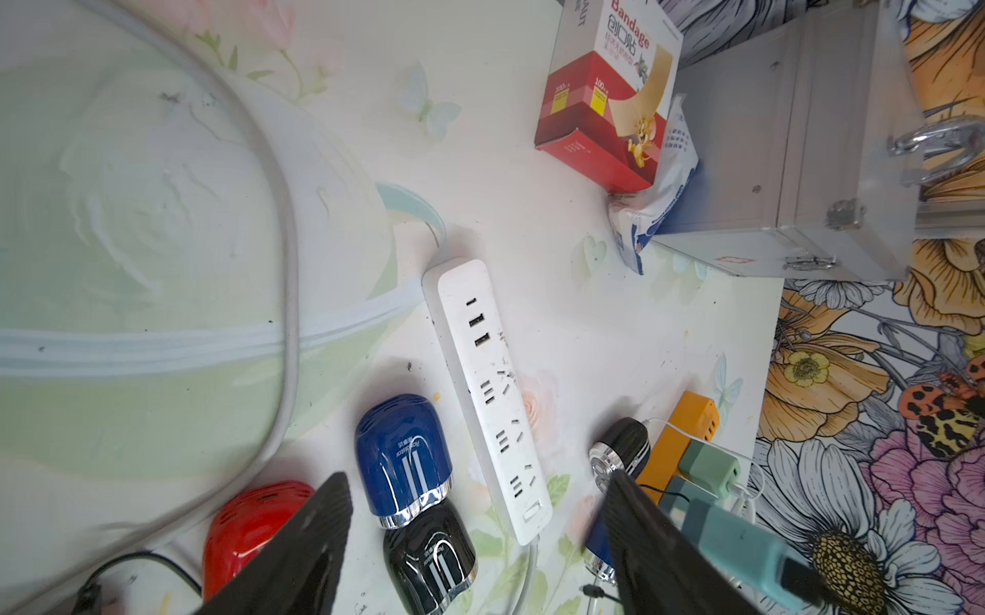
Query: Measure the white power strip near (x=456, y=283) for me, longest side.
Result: 22.5 centimeters
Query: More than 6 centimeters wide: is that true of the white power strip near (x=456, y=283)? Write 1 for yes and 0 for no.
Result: 0
